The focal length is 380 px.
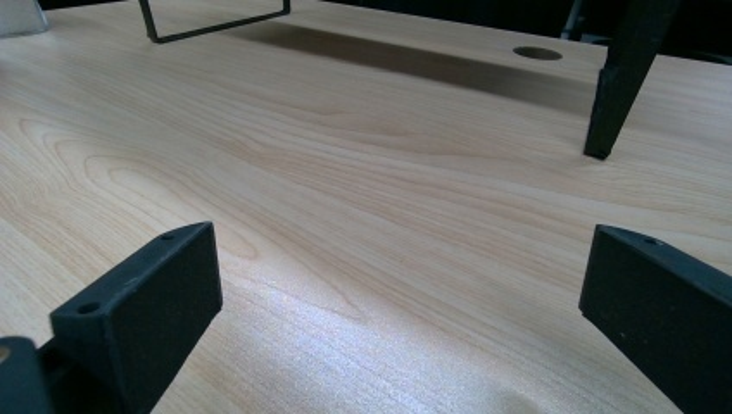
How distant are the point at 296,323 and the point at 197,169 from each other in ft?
0.489

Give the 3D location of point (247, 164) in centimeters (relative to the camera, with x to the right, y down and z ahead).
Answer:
(-8.4, -3.0, 26.7)

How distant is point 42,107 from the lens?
0.327 metres

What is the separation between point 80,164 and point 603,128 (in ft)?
1.258

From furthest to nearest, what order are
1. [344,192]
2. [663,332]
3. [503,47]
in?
[503,47]
[344,192]
[663,332]

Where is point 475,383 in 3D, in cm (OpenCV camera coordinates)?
(4.4, 7.0, 14.8)

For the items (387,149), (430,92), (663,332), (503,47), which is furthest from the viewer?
(503,47)

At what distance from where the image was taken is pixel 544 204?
0.243 meters

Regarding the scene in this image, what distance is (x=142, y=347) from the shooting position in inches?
2.47

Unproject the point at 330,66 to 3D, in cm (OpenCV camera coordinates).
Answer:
(-4.1, -16.4, 43.8)

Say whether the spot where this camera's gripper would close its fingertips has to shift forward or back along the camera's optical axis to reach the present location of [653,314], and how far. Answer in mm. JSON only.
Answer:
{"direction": "back", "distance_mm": 34}

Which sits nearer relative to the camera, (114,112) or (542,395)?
(542,395)

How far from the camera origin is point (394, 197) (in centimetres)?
24.2

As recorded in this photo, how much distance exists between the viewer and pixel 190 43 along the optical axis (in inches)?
19.29

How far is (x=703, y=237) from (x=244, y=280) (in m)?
0.265

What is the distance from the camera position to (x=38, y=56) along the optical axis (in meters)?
0.432

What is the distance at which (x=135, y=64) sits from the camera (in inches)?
16.69

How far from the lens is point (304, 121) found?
0.324 metres

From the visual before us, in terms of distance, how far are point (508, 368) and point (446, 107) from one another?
0.261 metres

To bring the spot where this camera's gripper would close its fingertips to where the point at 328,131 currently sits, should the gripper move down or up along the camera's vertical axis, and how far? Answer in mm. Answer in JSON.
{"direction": "up", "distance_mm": 68}

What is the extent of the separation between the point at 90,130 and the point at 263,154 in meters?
0.148

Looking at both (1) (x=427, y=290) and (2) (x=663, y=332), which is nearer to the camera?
(2) (x=663, y=332)

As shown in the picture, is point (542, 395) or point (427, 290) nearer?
point (542, 395)

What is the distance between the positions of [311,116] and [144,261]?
0.911 ft

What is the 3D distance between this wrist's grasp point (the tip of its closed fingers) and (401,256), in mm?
92

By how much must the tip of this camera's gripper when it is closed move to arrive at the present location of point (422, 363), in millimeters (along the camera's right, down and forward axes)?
(14, 58, 41)

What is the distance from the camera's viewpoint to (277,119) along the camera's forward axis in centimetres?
32.6
